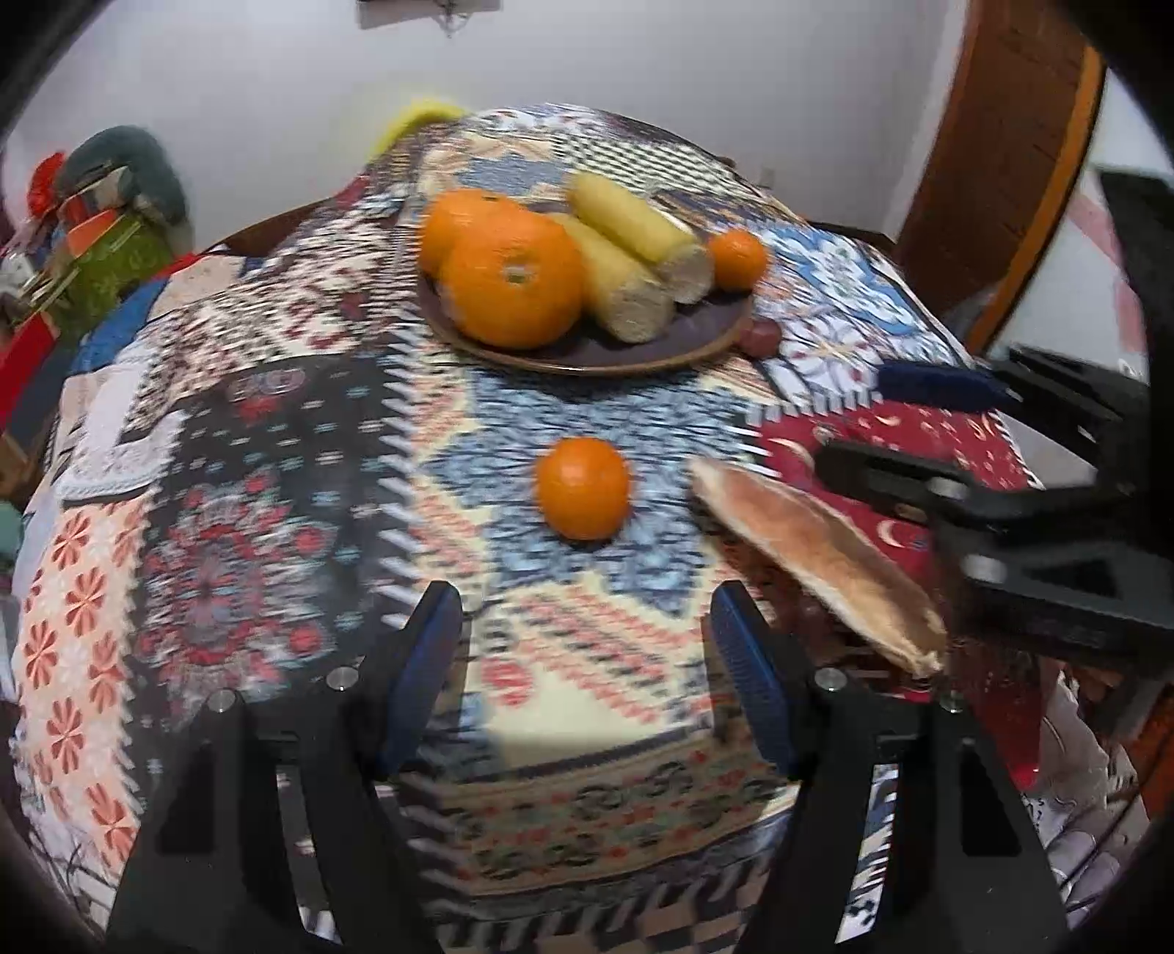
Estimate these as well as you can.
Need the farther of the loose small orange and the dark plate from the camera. the dark plate
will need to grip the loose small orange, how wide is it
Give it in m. 0.031 m
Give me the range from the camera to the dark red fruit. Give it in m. 0.209 m
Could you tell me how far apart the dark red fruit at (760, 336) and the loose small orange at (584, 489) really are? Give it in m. 0.135 m
